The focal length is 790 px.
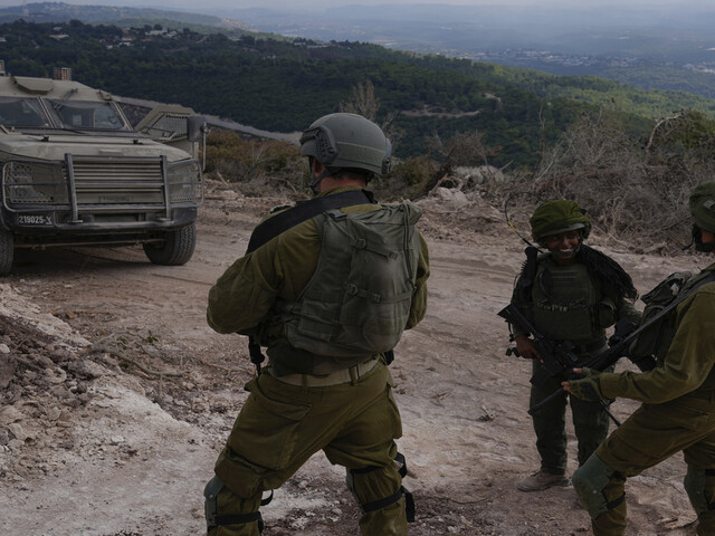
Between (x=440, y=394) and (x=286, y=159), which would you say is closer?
(x=440, y=394)

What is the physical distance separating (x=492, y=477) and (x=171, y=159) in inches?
203

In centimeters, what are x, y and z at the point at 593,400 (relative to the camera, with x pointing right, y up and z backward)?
(91, -51, -296)

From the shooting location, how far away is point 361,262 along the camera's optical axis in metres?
2.52

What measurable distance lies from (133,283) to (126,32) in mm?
78633

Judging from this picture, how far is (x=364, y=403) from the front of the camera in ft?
8.92

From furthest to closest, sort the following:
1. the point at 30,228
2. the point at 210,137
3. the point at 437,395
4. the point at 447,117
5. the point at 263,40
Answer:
the point at 263,40
the point at 447,117
the point at 210,137
the point at 30,228
the point at 437,395

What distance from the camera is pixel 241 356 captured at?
19.7 feet

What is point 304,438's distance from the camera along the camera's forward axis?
2644 millimetres

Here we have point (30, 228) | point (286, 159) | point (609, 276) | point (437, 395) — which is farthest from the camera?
point (286, 159)

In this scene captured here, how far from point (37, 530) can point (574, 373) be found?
7.37 feet

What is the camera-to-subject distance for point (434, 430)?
16.4ft

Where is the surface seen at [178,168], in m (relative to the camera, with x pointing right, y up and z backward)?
(-1.76, 1.00, -8.22)

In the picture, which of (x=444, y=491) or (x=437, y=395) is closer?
(x=444, y=491)

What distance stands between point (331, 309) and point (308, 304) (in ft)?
0.24

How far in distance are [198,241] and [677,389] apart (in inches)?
337

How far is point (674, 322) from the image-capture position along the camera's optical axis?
9.15 feet

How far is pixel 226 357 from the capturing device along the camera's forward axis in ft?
19.6

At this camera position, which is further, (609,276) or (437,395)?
(437,395)

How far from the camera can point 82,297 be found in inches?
291

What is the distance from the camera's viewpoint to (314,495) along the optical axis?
3.86 m

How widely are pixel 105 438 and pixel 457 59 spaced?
214ft

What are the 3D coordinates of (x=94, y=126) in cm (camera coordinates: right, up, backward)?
(-276, 150, -890)
